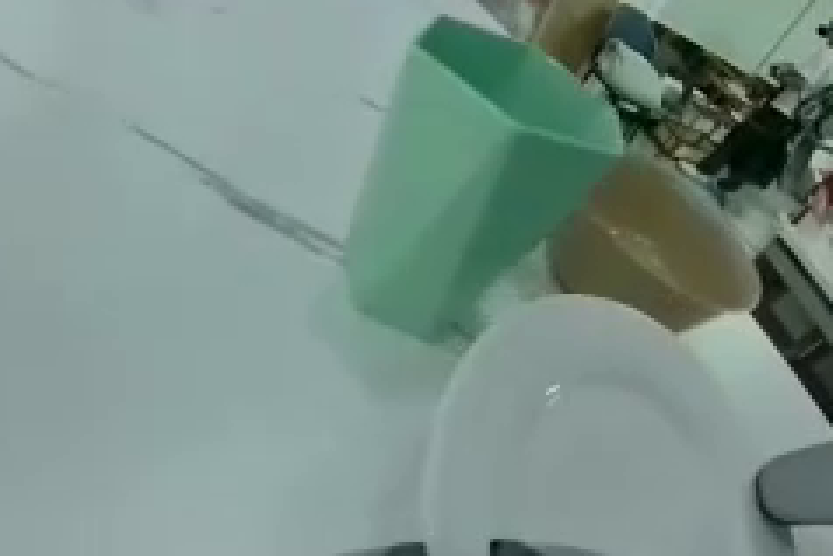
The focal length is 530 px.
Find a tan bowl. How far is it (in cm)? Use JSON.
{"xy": [670, 246], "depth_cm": 28.2}
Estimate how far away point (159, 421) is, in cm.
13.1
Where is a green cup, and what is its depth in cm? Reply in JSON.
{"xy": [474, 176], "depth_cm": 13.2}
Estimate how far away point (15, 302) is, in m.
0.130
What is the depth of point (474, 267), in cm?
16.0
